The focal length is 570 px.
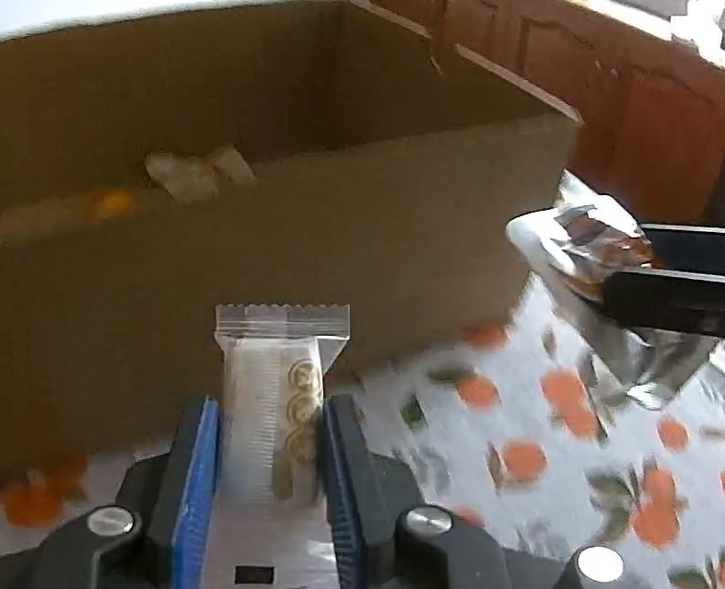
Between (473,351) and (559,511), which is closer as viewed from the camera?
(559,511)

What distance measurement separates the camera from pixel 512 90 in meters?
0.267

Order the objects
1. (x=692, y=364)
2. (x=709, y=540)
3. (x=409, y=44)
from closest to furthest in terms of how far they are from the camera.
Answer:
1. (x=692, y=364)
2. (x=709, y=540)
3. (x=409, y=44)

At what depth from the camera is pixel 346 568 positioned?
3.12 inches

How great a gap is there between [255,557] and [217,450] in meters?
0.024

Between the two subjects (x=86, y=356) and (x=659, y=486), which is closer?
(x=86, y=356)

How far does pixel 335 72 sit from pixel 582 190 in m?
0.222

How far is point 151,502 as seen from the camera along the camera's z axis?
0.269 ft

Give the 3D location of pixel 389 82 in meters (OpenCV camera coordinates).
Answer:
(0.021, -0.139, 0.356)

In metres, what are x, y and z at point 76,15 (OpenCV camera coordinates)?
(-0.930, -0.941, 1.543)

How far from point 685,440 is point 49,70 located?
1.419 ft

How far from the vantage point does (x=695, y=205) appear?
123.3 cm

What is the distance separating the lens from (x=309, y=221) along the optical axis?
0.187 meters

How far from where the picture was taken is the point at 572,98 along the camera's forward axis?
1.463 meters

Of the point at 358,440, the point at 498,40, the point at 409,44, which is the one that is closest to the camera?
the point at 358,440

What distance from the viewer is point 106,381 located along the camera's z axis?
188 mm

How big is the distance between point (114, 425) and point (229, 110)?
25.8 cm

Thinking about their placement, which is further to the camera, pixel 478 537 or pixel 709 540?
pixel 709 540

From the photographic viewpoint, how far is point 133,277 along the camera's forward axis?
0.538 ft

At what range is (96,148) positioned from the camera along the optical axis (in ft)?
1.141

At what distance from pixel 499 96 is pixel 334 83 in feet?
0.568

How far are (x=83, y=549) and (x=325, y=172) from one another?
0.136 m

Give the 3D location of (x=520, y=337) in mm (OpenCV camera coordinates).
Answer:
(88, 24, 305)
